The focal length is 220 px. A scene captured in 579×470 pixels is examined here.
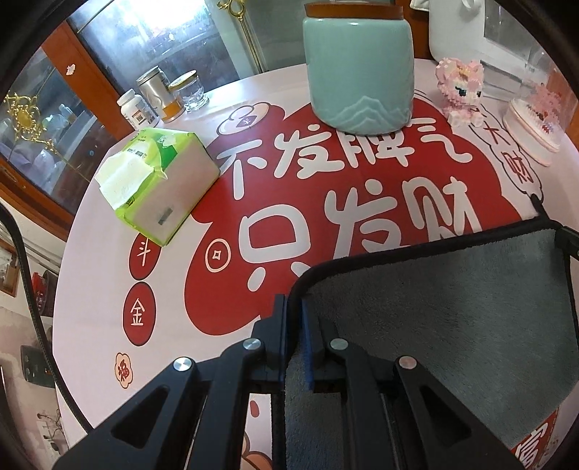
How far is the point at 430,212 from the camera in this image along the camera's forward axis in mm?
153

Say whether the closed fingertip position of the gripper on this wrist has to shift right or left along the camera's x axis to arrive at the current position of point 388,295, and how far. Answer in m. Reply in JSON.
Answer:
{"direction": "right", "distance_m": 0.062}

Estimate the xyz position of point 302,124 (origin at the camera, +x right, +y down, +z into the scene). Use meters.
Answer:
(0.016, -0.137, 0.227)

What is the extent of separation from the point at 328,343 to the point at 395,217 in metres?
0.12

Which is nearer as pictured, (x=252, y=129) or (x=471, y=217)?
(x=471, y=217)

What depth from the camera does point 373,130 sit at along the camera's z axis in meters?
0.18

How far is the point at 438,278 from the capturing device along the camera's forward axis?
121 mm

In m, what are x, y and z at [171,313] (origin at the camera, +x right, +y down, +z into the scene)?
(-0.102, 0.060, 0.170)

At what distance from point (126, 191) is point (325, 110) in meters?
0.20

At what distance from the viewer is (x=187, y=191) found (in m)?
0.19

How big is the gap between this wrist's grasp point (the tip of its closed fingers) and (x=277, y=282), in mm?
32

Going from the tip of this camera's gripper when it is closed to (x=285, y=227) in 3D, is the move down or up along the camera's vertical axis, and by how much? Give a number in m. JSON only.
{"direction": "up", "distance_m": 0.048}

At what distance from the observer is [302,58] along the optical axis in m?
0.34

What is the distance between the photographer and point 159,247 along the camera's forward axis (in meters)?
0.20

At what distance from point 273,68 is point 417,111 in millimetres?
320

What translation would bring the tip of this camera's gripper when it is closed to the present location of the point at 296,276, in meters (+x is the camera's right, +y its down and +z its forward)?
(0.006, -0.012, 0.029)

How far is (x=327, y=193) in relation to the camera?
0.18 m

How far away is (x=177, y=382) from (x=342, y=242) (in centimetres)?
13.8

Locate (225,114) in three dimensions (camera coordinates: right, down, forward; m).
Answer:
(-0.091, -0.193, 0.279)

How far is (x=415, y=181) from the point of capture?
0.17 m

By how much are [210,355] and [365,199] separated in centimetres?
17.4

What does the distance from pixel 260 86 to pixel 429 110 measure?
0.857 feet

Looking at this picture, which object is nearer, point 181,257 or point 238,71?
point 181,257

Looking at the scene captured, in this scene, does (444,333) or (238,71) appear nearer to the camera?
(444,333)

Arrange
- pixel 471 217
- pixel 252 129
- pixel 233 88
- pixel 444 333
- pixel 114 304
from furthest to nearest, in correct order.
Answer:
pixel 233 88 → pixel 252 129 → pixel 114 304 → pixel 471 217 → pixel 444 333

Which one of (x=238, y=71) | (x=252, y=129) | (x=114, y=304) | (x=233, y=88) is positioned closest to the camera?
(x=114, y=304)

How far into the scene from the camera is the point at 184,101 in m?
0.30
